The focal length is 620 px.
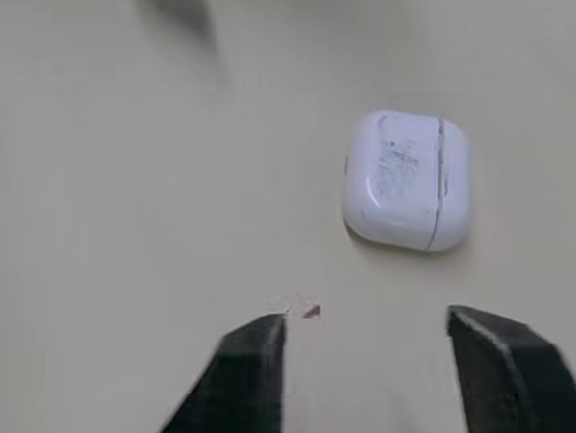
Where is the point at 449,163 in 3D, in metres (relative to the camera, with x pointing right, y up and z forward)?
(0.053, 0.017, 0.200)

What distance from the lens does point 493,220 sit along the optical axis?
0.215 meters

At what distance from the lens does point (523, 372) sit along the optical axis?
6.9cm

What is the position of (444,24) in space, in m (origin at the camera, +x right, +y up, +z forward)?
(0.067, 0.081, 0.263)

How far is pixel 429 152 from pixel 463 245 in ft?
0.112

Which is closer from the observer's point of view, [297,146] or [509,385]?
[509,385]

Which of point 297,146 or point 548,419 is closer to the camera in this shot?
point 548,419

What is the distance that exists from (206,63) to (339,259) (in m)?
0.092

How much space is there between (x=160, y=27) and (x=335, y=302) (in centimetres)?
12.7

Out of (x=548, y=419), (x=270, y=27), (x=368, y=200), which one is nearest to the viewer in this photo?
(x=548, y=419)

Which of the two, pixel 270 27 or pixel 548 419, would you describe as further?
pixel 270 27

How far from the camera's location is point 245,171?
8.40 inches

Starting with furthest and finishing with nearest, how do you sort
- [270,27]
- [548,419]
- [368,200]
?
[270,27] → [368,200] → [548,419]

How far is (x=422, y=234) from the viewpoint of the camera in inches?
7.63

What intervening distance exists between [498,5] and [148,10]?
0.492ft

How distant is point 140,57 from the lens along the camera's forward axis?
0.766 ft

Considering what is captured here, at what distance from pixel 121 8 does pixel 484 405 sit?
0.215 meters

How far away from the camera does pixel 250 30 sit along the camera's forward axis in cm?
24.7

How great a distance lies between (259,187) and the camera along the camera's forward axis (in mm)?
211

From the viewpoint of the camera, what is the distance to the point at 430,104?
0.240 meters

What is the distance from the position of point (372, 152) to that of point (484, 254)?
5.2cm

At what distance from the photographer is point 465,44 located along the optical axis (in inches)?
10.21

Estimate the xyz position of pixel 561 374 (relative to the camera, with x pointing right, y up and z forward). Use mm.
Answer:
(32, -18, 68)
